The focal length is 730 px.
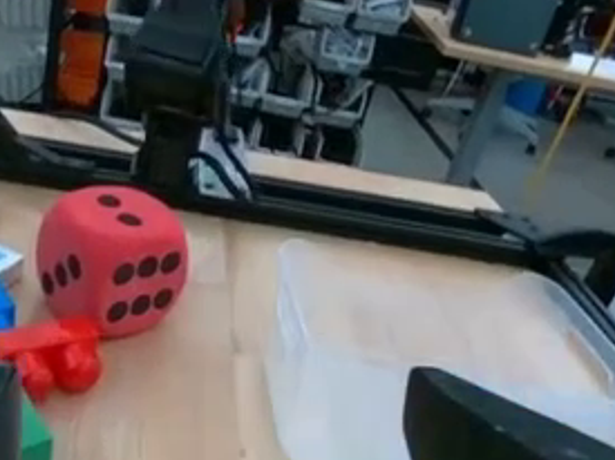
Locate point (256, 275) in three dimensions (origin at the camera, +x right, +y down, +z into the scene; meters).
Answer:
(-0.044, 0.038, 0.601)

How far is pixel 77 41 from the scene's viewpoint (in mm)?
2462

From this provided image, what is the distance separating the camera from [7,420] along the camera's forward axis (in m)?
0.086

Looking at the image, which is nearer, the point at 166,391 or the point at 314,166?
the point at 166,391

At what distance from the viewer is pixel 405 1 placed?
2170 millimetres

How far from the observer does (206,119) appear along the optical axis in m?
0.646

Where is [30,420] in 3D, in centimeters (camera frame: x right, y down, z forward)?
(-14.0, 9.7, 34.5)

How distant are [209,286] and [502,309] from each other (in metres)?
0.256

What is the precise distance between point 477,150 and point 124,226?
2.452 m

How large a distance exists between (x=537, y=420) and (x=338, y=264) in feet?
1.844

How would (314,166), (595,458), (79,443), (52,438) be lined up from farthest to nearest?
(314,166)
(79,443)
(52,438)
(595,458)

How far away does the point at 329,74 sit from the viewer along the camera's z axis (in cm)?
223.2

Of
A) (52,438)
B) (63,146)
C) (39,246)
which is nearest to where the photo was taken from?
(52,438)

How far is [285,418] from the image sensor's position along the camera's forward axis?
426 mm

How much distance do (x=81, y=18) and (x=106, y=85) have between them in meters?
0.253

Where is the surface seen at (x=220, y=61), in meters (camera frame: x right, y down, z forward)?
(-0.075, -0.142, 0.615)

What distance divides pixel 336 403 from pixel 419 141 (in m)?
3.305

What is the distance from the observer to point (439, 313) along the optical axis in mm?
625

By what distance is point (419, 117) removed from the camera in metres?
3.934

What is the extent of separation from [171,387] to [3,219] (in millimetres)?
233

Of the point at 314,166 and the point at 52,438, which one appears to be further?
the point at 314,166

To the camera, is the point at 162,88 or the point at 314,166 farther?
the point at 314,166

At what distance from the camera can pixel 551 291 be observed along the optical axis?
2.318 ft
